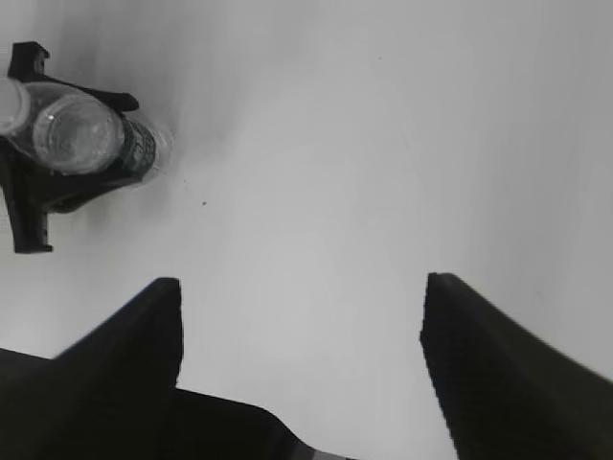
Length of the straight line joining pixel <357, 29> and pixel <314, 404>? Measure in cm. No need to be exact. Just the number.
32
How far does pixel <314, 404> lie from the point of view of this shot? Measure in cm. No need to be exact. Just the number.
40
is pixel <97, 92> nearer to camera compared to pixel <162, 110>
Reply YES or NO.
YES.
So how far is pixel <394, 58> from pixel <97, 92>? Measure in cm. No need to be exact. Just the number.
23
From this vantage point, how far off is pixel <394, 58>? Measure in cm. No need to be exact. Just the number.
39
camera to pixel <98, 225> distance pls
Measure in cm. No need to be exact. Just the number.
44
How far off is pixel <357, 29> from whoever took this picture? Measure in cm. No need to be exact. Just the number.
39
